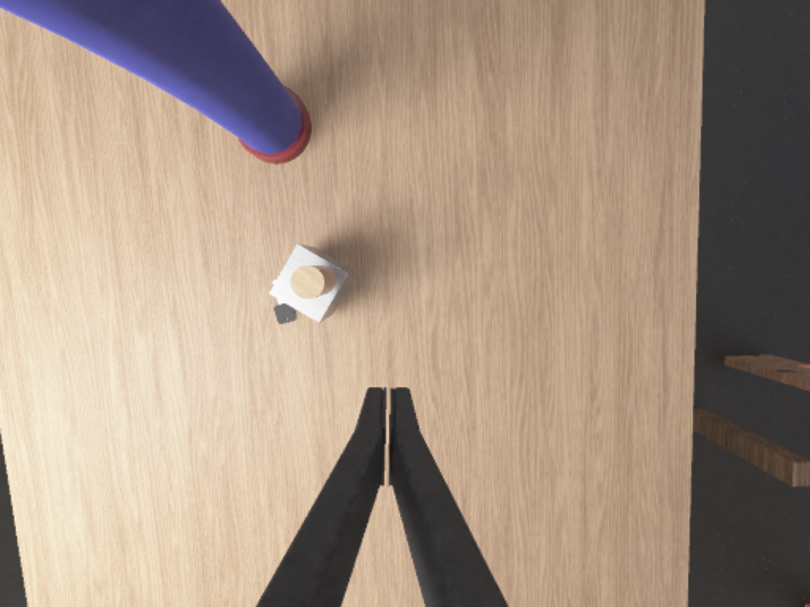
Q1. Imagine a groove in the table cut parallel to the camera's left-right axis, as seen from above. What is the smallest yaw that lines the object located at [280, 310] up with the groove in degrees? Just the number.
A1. 75

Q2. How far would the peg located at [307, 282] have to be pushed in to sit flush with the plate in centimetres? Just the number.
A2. 6

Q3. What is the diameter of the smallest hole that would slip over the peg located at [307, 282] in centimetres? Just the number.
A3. 3

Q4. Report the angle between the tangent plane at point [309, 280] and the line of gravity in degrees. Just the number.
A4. 90

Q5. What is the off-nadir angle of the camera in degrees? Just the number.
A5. 6

